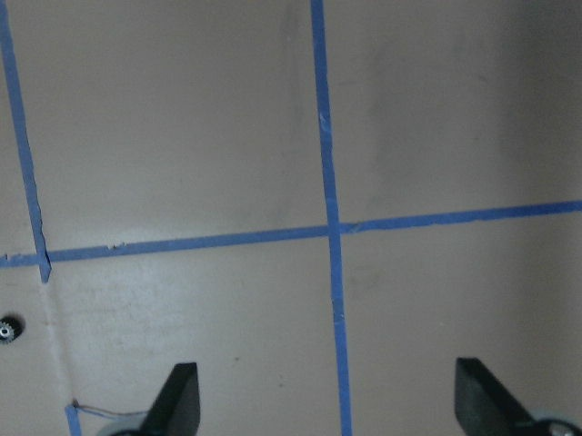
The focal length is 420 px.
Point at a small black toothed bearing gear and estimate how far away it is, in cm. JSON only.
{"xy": [11, 327], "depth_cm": 36.3}
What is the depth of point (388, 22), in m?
0.33
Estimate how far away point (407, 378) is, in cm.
38.7
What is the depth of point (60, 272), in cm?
35.9
